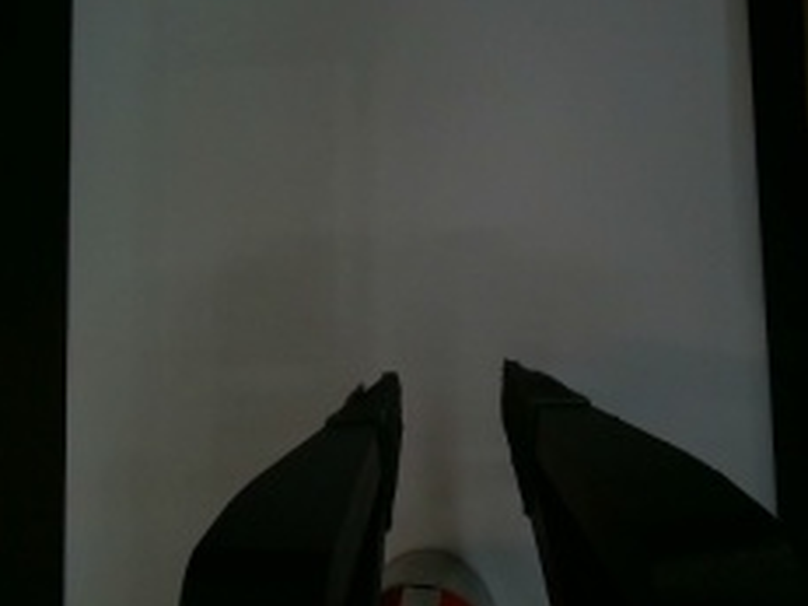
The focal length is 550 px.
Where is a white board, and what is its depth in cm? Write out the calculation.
Position in the image: (397, 131)
Endpoints: (71, 329), (764, 329)
Apparent size = 764 - 71 = 693 px
Physical size: about 27.5 cm
Depth = focal length * physical size / apparent size = 550 * 27.5 / 693 = 21.8 cm
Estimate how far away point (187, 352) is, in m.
0.221
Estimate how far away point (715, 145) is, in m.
0.210
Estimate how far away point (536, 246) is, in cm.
21.3
